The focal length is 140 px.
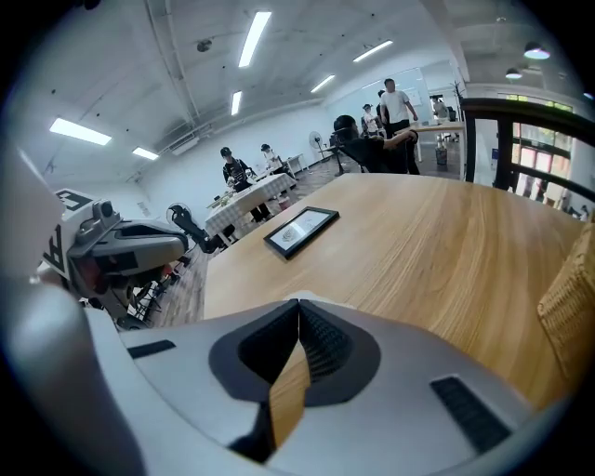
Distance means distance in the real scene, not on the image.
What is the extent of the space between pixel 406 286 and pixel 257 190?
188.2 centimetres

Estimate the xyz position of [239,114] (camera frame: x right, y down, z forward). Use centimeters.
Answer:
(-223.4, -439.2, 399.9)

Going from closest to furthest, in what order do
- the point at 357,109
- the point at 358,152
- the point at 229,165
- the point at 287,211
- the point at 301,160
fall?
the point at 287,211
the point at 358,152
the point at 229,165
the point at 357,109
the point at 301,160

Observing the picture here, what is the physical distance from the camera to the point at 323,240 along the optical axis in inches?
13.76

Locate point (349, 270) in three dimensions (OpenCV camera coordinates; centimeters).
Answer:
(9.1, 6.7, 24.8)

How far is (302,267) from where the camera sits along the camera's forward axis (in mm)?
302

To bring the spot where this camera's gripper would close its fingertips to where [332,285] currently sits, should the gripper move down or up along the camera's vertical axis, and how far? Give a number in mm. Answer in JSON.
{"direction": "down", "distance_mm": 39}

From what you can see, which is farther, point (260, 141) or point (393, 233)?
point (260, 141)

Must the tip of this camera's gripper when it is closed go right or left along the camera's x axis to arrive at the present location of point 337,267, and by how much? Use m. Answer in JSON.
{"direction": "right", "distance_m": 0.081}

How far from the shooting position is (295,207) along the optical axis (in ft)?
1.981

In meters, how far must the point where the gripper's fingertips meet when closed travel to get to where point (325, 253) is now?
0.213

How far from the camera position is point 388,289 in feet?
0.614

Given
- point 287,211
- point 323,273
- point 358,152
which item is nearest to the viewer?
point 323,273

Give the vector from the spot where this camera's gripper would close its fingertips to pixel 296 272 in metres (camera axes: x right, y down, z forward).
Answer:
(-0.002, 0.031, 0.189)

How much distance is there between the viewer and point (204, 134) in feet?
12.001

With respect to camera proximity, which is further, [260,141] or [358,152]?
[260,141]

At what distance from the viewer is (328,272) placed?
0.859ft

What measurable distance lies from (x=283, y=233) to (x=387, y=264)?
0.994ft

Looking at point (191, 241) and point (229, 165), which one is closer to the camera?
point (229, 165)

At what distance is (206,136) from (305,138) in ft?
13.319

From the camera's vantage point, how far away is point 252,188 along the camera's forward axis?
6.557 ft

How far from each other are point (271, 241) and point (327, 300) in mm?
261

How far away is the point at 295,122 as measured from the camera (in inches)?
203.44

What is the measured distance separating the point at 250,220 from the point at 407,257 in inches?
137.80

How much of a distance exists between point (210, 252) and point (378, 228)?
7.440ft

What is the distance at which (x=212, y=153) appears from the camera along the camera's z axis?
4.290 metres

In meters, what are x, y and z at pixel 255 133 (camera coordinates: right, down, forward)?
(-1.775, -3.983, 4.716)
